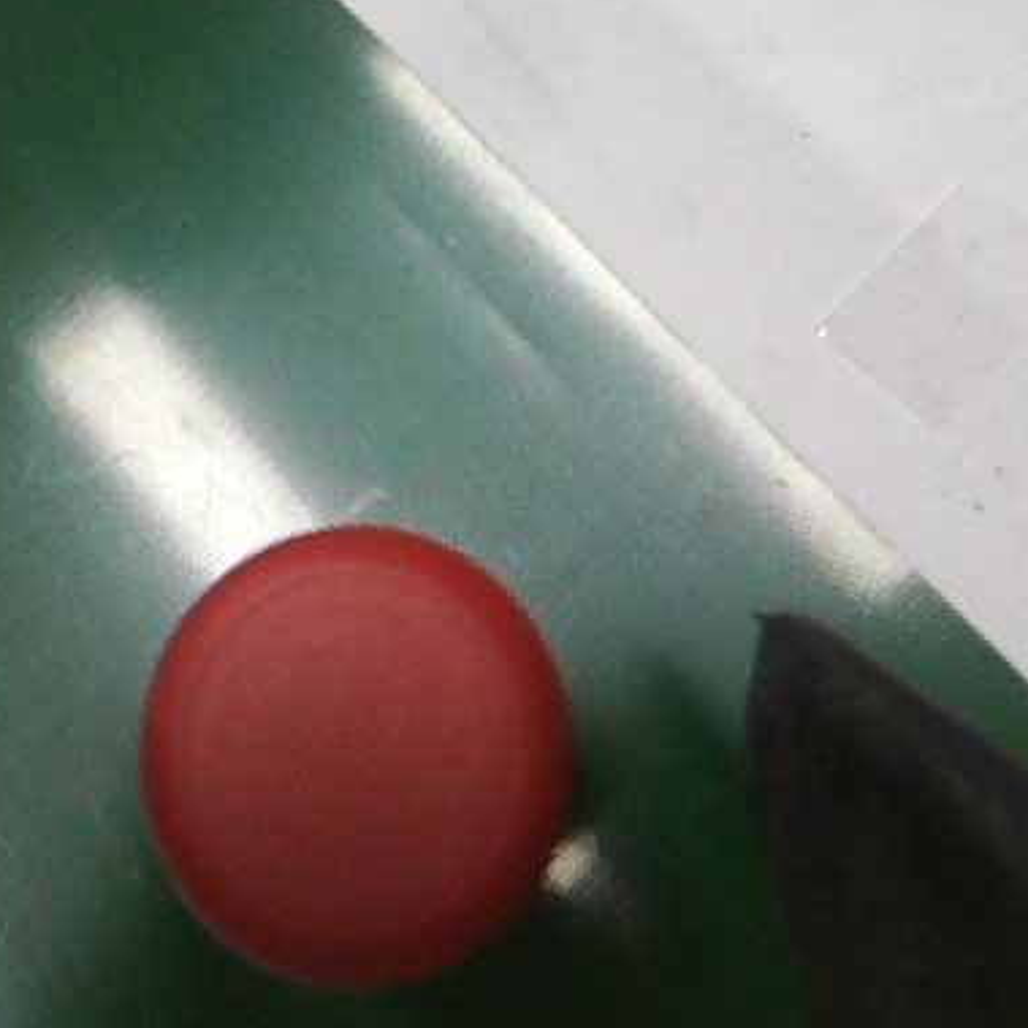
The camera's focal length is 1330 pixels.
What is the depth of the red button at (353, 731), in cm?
12.0
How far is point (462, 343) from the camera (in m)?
0.201
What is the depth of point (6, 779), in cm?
18.7
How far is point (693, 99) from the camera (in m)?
0.288
